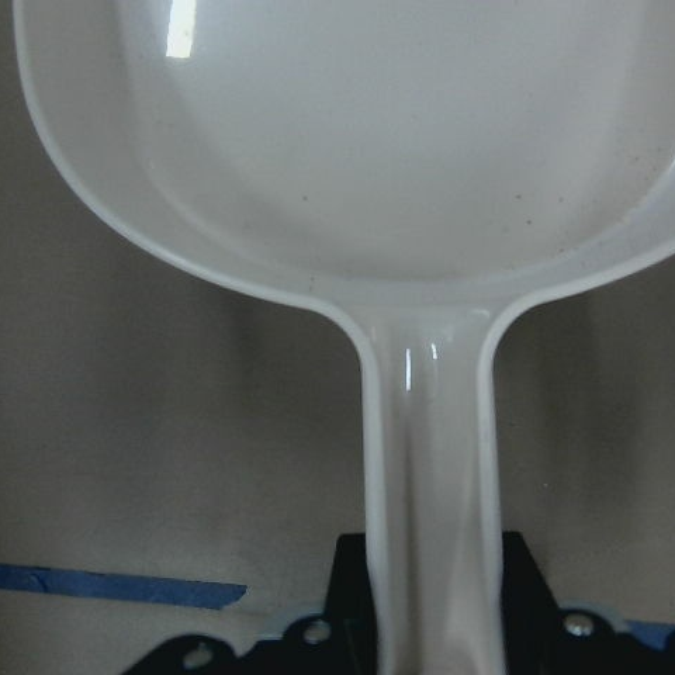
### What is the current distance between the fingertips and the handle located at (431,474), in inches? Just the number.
1.2

